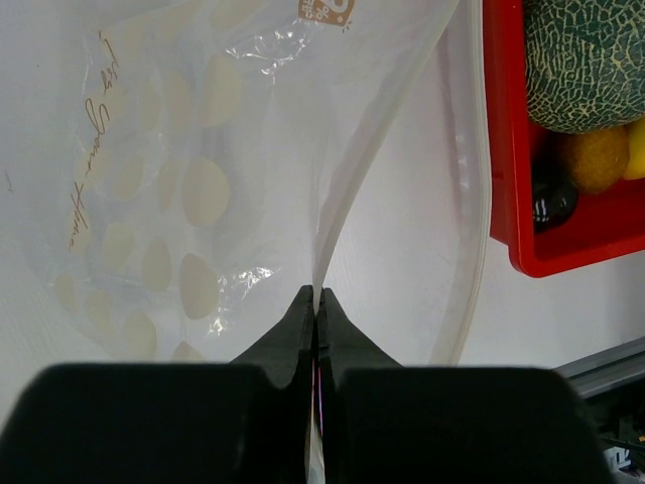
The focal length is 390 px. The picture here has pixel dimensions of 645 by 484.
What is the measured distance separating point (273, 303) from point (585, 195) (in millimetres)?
304

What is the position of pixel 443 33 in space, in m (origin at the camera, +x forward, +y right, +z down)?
(0.313, 0.096, -0.170)

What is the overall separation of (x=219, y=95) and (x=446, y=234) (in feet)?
0.738

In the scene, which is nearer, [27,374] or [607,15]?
[607,15]

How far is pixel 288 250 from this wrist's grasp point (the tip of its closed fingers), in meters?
0.193

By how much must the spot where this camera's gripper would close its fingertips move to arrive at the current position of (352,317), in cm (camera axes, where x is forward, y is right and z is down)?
(20.7, 2.7, 4.5)

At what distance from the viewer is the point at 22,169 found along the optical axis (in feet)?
0.926

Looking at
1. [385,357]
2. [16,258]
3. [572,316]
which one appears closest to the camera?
[385,357]

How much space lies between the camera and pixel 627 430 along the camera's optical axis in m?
0.440

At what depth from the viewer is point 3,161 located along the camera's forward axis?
27.9cm

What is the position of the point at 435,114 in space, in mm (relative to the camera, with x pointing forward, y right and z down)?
(327, 93, -110)

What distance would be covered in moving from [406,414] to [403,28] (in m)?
0.342

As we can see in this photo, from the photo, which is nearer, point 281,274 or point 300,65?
point 300,65

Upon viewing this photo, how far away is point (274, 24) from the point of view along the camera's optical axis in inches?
11.58

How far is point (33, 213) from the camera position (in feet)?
0.951

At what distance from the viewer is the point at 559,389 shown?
0.106ft

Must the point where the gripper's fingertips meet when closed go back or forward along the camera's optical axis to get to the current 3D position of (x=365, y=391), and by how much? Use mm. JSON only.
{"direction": "back", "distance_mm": 116}

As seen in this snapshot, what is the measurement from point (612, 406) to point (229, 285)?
0.443m

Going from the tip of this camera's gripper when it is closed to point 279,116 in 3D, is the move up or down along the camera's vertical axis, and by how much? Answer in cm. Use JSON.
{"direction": "up", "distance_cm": 12.2}

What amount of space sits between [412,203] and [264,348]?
27.6 cm

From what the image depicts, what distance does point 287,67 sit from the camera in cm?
30.5

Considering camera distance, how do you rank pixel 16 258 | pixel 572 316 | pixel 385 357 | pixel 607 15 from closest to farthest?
pixel 385 357
pixel 607 15
pixel 16 258
pixel 572 316

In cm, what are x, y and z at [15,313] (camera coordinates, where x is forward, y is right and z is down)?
(30.4, -24.1, 5.3)

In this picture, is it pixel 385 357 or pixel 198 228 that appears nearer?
pixel 385 357

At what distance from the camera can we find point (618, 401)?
0.437m

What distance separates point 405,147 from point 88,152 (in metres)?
0.247

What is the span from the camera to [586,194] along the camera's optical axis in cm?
33.2
